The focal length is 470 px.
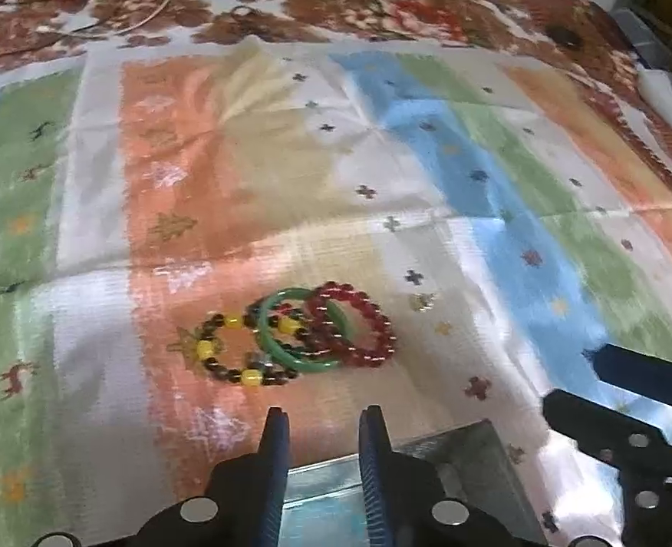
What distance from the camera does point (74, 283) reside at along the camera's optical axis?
32.7 cm

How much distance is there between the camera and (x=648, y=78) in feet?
2.983

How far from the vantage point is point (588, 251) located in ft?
1.611

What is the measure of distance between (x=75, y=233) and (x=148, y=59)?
350mm

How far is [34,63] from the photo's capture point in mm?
556

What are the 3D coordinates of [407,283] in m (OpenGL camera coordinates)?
(0.062, -0.008, -0.407)

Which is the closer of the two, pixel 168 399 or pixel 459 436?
pixel 459 436

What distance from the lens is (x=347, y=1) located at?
2.683 feet

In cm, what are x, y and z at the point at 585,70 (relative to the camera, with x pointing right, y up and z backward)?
(58.2, 48.3, -92.0)

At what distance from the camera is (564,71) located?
875 millimetres

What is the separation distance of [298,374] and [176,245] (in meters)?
0.156

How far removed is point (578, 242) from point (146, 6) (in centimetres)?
77.5

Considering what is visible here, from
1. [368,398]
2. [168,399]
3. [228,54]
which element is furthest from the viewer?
[228,54]

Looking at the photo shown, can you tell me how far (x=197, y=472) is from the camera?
0.872 feet

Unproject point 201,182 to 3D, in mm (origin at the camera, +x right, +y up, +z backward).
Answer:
(-130, 90, -442)

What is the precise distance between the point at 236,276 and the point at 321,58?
1.462ft

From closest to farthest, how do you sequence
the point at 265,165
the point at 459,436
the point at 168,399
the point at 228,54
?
the point at 459,436 → the point at 168,399 → the point at 265,165 → the point at 228,54

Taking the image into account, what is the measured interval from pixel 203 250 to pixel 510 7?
3.315 ft

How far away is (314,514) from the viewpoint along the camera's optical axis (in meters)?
0.260

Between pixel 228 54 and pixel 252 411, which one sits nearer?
pixel 252 411

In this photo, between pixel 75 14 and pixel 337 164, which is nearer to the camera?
pixel 337 164

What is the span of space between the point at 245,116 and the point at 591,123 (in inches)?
24.70

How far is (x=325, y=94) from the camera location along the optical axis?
58.7 cm
